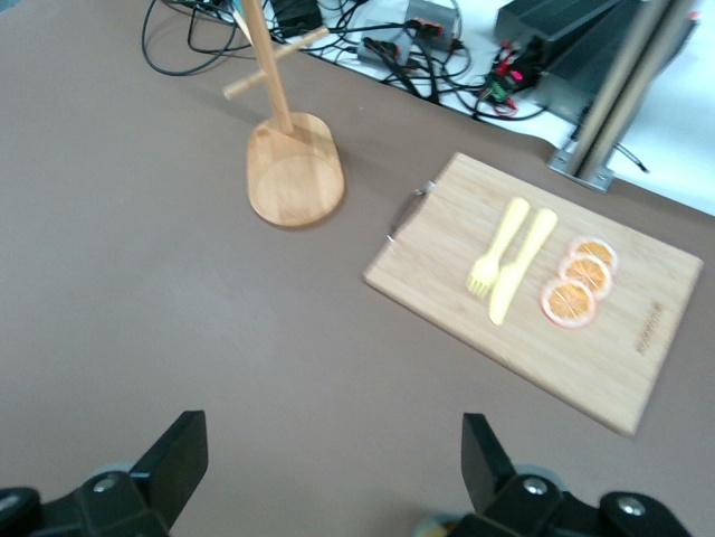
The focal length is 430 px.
<question>How far away does the surface at (211,311) sit from the point where this was shot?</question>
<answer>542 mm</answer>
<question>Roughly how much farther back than the surface at (393,446) is the surface at (437,207)?</question>
<answer>122 mm</answer>
<question>Quick one: depth of the surface at (230,248)?</question>
<answer>586 mm</answer>
<question>I need to know which of the surface at (640,506) and the surface at (388,305) is farther from the camera.</question>
<answer>the surface at (388,305)</answer>
<question>What's the distance between the surface at (437,207) and the surface at (393,446)?</question>
<answer>303 mm</answer>
<question>I'd like the distance from the camera to the surface at (649,377).</question>
<answer>454 mm</answer>
<question>Tell me how far it is between the surface at (649,377) and the surface at (388,305).</question>
<answer>291 mm</answer>
